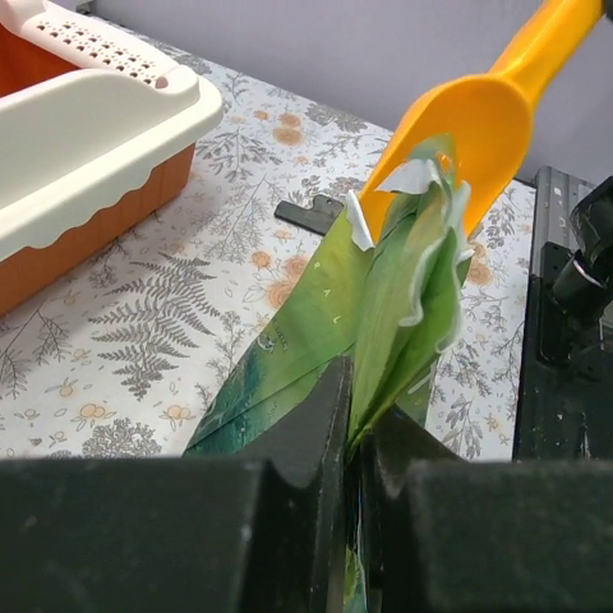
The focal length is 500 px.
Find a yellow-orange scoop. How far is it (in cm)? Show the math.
Location: (484, 109)
Edges: (433, 89), (529, 143)
Apparent size = √((529 - 433)² + (143 - 89)²) = 110 px
Real size ≈ 5.2 cm
Distance = focal length × real size / apparent size = 500 × 5.2 / 110 = 23.6 cm
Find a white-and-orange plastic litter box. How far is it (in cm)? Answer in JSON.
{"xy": [83, 121], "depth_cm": 35.1}
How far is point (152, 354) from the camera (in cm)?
40.7
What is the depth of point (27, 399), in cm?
35.9
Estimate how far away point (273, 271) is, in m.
0.498
